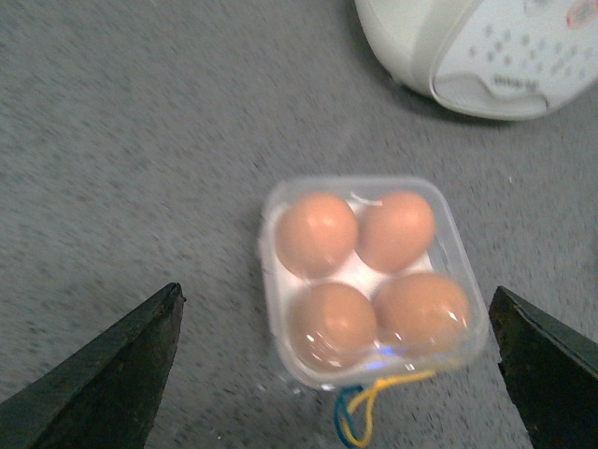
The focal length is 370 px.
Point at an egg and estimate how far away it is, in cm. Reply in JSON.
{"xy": [317, 235], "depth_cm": 17.4}
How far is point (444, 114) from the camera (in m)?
0.334
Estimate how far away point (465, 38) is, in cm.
24.6
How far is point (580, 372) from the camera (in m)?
0.072
